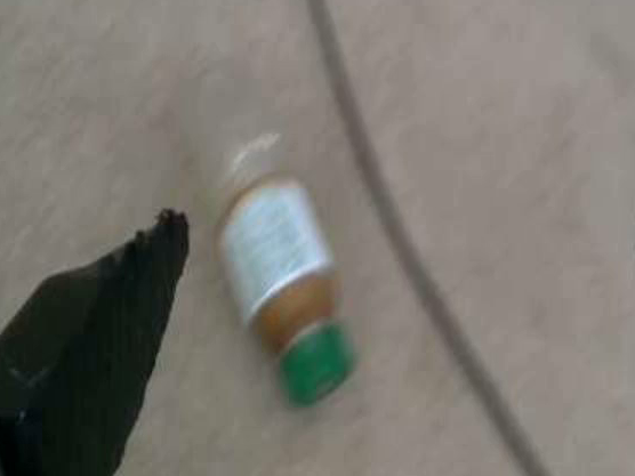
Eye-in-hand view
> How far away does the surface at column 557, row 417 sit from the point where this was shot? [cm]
About 37.3 centimeters.
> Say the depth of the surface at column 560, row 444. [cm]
About 36.2 centimeters.
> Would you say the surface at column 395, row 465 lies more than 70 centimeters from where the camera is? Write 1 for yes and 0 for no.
0
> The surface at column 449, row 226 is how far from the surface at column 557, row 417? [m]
About 0.131 meters.
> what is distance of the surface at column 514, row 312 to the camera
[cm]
About 40.6 centimeters.
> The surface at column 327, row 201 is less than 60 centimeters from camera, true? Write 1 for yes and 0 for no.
1
